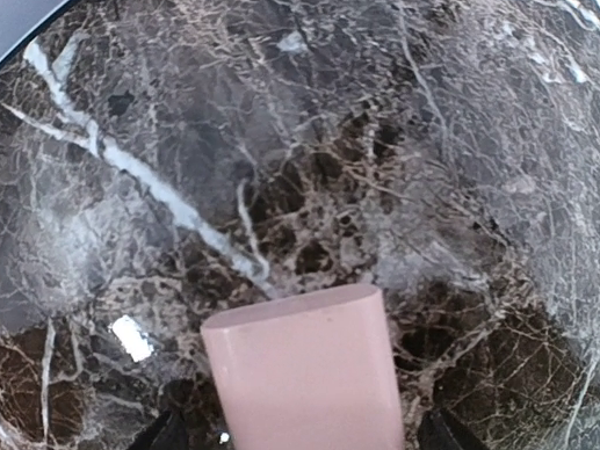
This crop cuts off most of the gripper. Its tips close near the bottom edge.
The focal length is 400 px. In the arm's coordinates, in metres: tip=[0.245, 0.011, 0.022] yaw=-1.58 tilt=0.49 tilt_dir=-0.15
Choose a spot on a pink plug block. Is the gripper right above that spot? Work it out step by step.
Pink plug block: at (305, 386)
Spot straight below the gripper: (309, 431)
Offset right in the picture ≈ -0.001 m
Offset up in the picture ≈ 0.018 m
Picture right, in the arm's axes = (cos(yaw), sin(yaw)) = (cos(-1.58), sin(-1.58)) = (-0.009, -1.000)
Picture up, in the arm's axes = (-sin(yaw), cos(yaw)) = (1.000, -0.009)
Move = offset right × picture right + offset up × picture up = -0.001 × (-0.009, -1.000) + 0.018 × (1.000, -0.009) = (0.018, 0.001) m
Goal = tip + move = (0.245, 0.011) + (0.018, 0.001) = (0.263, 0.012) m
Distance to move = √(0.018² + 0.001²) = 0.018 m
Lined up (within 0.02 m)? 0.018 < 0.02, so yes
